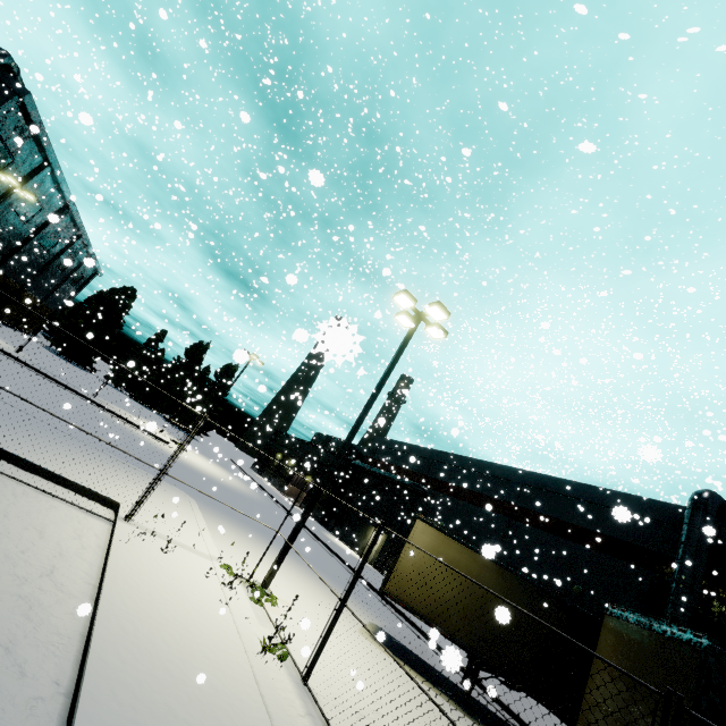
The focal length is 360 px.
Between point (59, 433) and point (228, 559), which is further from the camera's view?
point (59, 433)

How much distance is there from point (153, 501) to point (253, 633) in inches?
233

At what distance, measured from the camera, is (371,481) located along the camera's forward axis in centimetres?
3731

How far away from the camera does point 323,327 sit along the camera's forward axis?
1290mm

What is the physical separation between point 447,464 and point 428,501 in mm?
3518

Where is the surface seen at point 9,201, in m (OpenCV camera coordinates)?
(-32.88, -15.04, 33.78)

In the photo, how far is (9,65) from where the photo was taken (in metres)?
25.9

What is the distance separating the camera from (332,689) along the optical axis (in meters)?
7.05

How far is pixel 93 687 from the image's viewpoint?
3779 mm

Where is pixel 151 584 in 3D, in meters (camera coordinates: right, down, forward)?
(-3.76, 3.94, 6.45)

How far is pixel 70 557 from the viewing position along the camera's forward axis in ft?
20.1

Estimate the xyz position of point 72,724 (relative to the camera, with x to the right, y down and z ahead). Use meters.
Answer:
(-2.68, 3.32, 3.34)

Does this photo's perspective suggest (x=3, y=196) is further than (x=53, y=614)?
Yes

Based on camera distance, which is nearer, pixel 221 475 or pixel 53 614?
pixel 53 614

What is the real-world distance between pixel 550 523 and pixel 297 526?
59.9 ft

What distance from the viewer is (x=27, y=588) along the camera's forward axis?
4.84 metres

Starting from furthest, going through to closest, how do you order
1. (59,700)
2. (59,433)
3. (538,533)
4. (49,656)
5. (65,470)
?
(538,533) → (59,433) → (65,470) → (49,656) → (59,700)

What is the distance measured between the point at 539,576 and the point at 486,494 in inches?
256

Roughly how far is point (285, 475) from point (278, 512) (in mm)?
23658

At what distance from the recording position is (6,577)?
15.8ft

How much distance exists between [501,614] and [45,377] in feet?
102

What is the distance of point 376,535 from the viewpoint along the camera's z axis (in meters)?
7.57

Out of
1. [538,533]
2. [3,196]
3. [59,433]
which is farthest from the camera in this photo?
[3,196]
